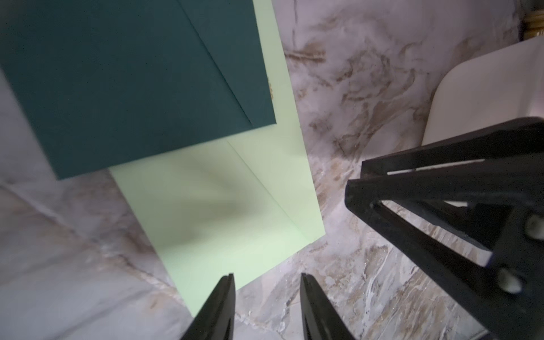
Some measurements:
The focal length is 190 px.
- With scissors working down from the picture's top, which of the dark green envelope at pixel 135,79 or the light green envelope at pixel 221,199 do they reach first?
(A) the dark green envelope
(B) the light green envelope
- (A) the dark green envelope
- Looking from the camera, should the label 'the dark green envelope at pixel 135,79 is on the left of the light green envelope at pixel 221,199' be rejected?
(A) yes
(B) no
- (B) no
- To widen the gap between the dark green envelope at pixel 135,79 and the light green envelope at pixel 221,199 by nudging only the light green envelope at pixel 221,199, which side of the light green envelope at pixel 221,199 do you touch, right or left, in the camera's view?
(A) right
(B) left
- (B) left
